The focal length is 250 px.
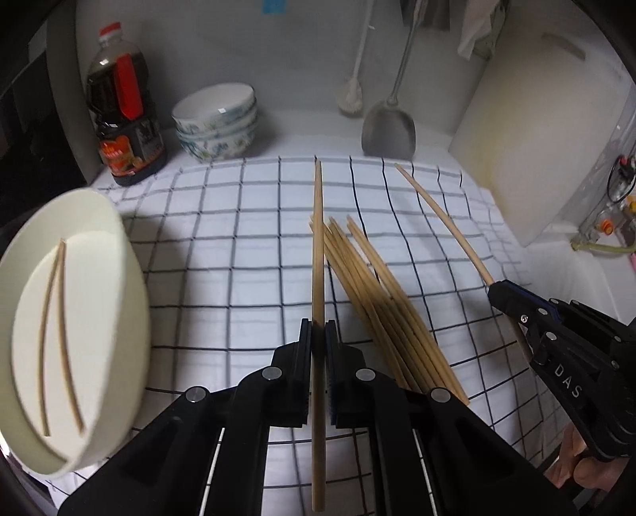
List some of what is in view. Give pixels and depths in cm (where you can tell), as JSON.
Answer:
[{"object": "metal spatula", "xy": [390, 131], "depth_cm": 30.9}, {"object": "cream holder", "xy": [131, 302], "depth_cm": 13.1}, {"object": "pale cutting board", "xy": [537, 139]}, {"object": "checked cloth", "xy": [239, 254], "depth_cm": 23.4}, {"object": "white brush", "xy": [352, 95], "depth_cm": 32.6}, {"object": "dark oil bottle", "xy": [123, 119]}]

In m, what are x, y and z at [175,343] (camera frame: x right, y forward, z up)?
(-0.122, 0.176, -0.067)

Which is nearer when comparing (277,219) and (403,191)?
(277,219)

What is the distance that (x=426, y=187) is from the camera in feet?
1.048

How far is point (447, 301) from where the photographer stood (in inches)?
9.17

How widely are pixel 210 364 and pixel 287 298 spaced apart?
3.55 inches

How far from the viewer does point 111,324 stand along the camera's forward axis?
0.332 ft

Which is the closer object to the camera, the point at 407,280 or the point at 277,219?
the point at 407,280

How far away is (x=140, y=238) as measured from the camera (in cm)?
22.8

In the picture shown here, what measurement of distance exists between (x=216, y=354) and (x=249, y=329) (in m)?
0.037

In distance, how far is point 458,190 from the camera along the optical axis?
32.8 cm

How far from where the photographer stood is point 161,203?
0.254m

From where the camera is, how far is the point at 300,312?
0.210 m

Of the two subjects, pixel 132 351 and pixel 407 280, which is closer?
pixel 132 351

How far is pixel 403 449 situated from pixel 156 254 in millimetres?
269

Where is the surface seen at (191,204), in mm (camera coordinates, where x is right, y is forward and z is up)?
(-152, 260, 74)

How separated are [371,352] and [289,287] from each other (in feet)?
0.305

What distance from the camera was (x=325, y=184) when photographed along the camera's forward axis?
0.295 meters
